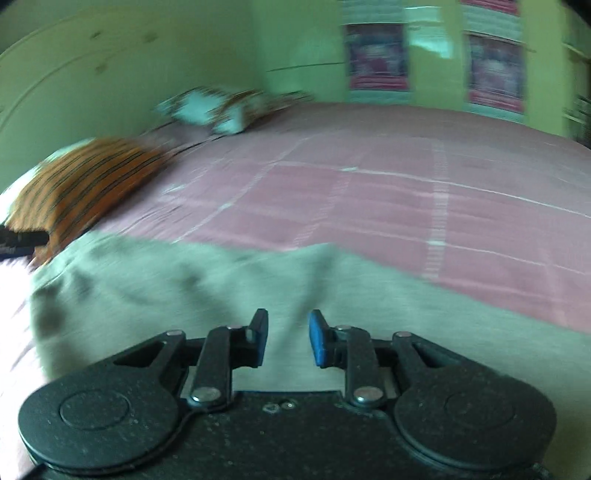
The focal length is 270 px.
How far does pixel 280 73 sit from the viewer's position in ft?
5.253

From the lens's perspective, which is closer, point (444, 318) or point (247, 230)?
point (444, 318)

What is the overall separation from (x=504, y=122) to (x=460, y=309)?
1.113 m

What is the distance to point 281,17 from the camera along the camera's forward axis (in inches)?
51.64

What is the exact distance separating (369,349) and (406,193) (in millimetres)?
337

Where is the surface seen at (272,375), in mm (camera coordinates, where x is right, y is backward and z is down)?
(-15, -157, 78)

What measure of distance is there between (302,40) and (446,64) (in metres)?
0.914

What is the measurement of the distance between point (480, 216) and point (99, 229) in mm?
609

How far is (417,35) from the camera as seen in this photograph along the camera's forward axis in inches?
44.25

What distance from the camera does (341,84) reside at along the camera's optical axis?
5.006ft

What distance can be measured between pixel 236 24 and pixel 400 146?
1461 mm

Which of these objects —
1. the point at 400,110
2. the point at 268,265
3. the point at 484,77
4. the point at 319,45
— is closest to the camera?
the point at 268,265

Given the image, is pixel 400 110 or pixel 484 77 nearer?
pixel 400 110

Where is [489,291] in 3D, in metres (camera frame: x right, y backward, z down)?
(0.184, -0.214, 0.040)

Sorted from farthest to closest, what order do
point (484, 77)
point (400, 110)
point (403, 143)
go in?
1. point (484, 77)
2. point (400, 110)
3. point (403, 143)

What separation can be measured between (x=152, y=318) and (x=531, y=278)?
0.378 meters

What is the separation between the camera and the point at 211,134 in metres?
0.760

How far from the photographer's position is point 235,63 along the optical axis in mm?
1314

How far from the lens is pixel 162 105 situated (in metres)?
0.778

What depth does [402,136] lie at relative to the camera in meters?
0.589

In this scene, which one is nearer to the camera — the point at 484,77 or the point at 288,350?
the point at 288,350

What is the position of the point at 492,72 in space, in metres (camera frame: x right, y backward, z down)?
(1.165, -1.066, -1.059)

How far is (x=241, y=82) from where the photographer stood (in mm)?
1406
